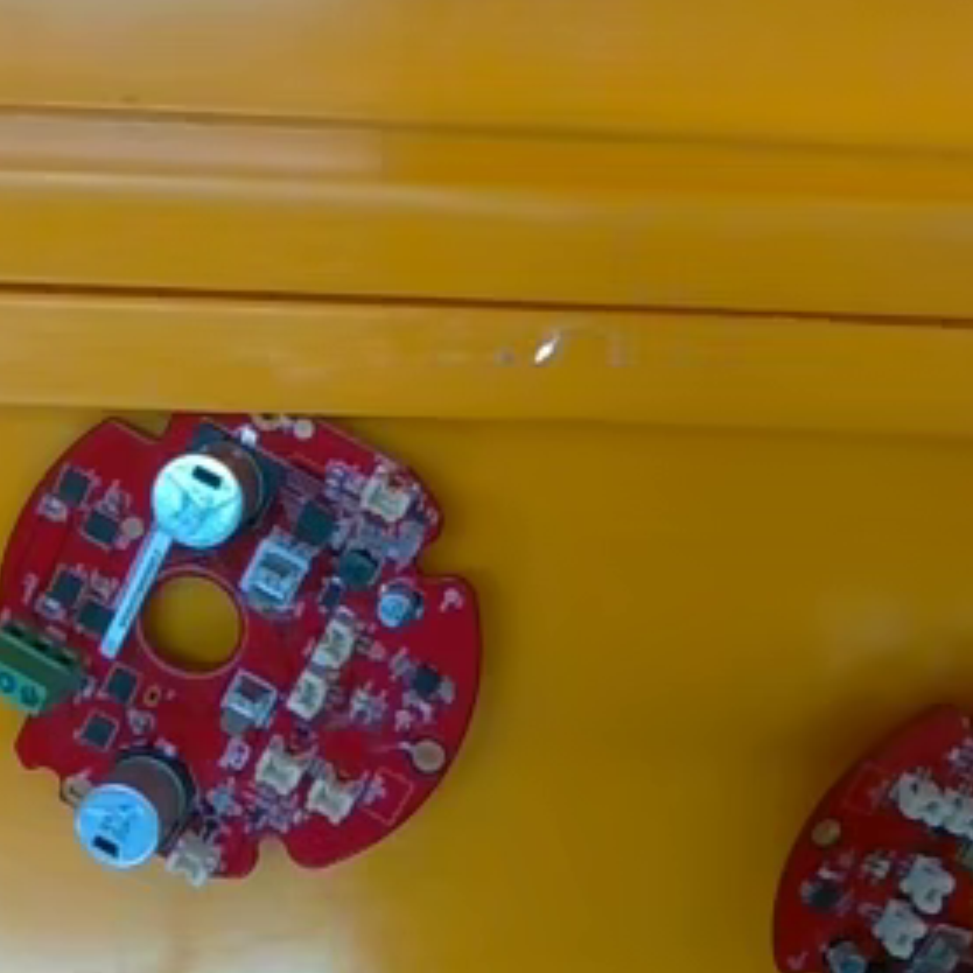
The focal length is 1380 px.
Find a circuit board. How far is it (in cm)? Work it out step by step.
Location: (341, 687)
Edge pixels: (28, 500), (443, 768)
Size in pixels = √((443 - 28)² + (768 - 500)²) = 494 px
Physical size ≈ 9.1 cm
Distance = focal length · physical size / size in pixels = 1380 · 9.1 / 494 = 25.4 cm
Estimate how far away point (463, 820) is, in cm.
27.8
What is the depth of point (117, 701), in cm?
26.0
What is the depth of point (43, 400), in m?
0.18
